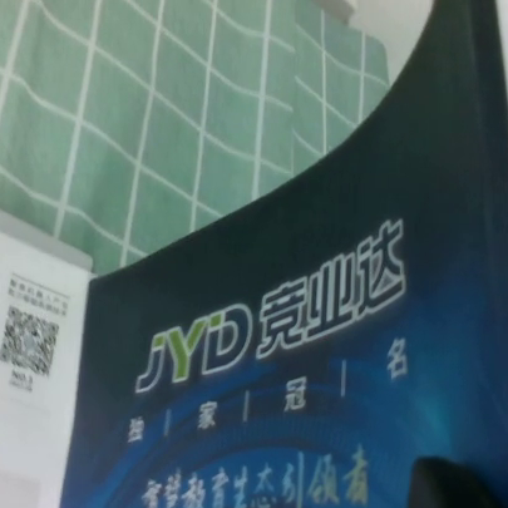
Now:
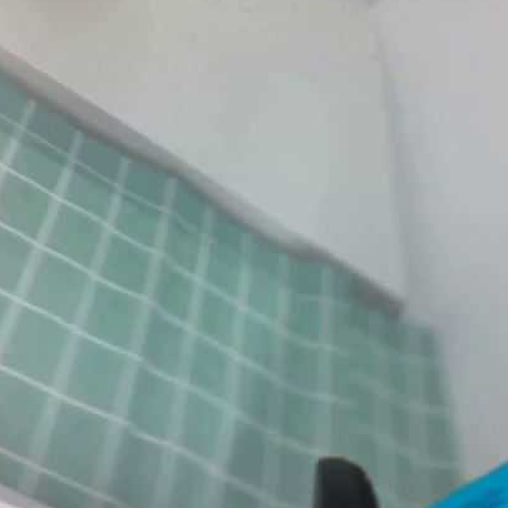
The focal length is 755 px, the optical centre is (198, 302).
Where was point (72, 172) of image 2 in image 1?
out of view
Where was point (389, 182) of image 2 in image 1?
out of view
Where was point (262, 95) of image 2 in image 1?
out of view
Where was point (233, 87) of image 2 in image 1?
out of view
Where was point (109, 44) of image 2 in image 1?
out of view
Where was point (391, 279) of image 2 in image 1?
out of view
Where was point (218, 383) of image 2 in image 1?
[141, 56]
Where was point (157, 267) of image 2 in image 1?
out of view
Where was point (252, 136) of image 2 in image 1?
out of view
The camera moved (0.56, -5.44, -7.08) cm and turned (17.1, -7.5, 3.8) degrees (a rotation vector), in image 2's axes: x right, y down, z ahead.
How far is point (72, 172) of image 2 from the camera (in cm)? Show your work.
In image 1: out of view, so can't triangulate
Estimated depth ≈ 48.3 cm
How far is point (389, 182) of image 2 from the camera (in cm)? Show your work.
In image 1: out of view, so can't triangulate
Estimated depth ≈ 75.1 cm
